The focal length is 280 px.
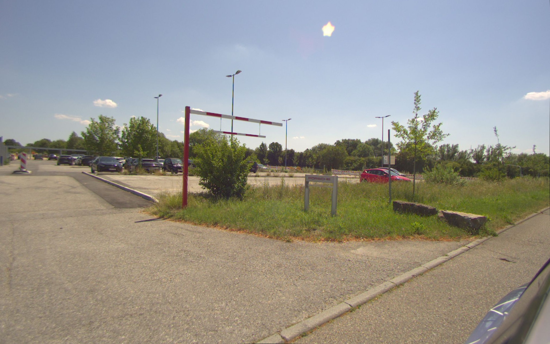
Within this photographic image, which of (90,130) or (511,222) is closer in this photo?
(511,222)

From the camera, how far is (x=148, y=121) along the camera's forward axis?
5465cm

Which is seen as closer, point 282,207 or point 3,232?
point 3,232

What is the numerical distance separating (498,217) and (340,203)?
15.5 ft

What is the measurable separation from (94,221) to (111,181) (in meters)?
11.6

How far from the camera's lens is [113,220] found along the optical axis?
650 cm

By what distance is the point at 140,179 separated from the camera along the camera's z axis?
1882 cm

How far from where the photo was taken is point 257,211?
7.15 meters

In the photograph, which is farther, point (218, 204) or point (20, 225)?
point (218, 204)

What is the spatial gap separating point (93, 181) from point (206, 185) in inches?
377

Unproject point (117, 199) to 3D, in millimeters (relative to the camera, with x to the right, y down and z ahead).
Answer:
(-5081, 976, 9358)

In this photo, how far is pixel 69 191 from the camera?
10.9m

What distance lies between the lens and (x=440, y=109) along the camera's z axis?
12447 millimetres

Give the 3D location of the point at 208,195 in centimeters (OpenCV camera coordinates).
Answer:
(-200, 80, 900)

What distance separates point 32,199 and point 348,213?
30.7ft

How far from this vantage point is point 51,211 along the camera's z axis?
7.11 meters

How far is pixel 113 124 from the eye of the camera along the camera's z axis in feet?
169

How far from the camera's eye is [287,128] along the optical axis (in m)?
56.5

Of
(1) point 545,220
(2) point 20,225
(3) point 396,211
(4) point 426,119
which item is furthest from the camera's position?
(4) point 426,119

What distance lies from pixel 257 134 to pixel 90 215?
5146 mm

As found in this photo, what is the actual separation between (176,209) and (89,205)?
8.82ft

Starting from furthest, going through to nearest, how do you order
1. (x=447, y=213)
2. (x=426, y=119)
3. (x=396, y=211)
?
(x=426, y=119) > (x=396, y=211) > (x=447, y=213)

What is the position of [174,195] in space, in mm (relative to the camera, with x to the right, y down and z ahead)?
(-2776, 731, 8143)
